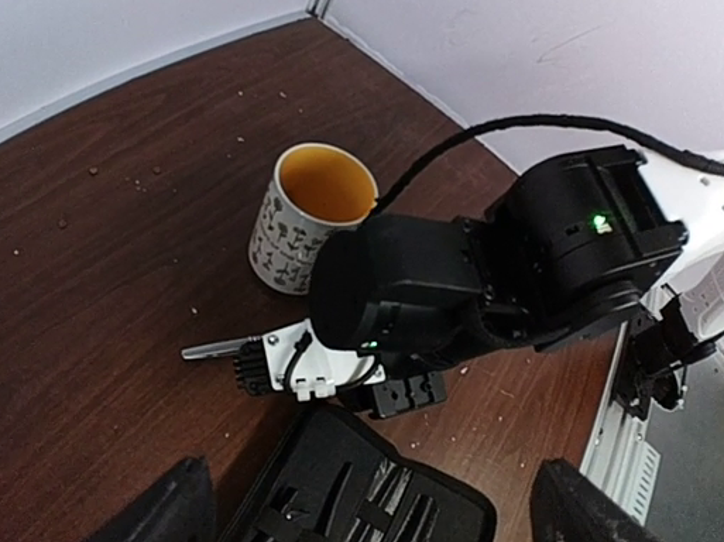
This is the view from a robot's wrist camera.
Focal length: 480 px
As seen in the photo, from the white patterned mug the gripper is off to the right.
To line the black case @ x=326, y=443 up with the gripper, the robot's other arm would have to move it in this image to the right.
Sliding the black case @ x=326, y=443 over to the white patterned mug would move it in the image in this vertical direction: up.
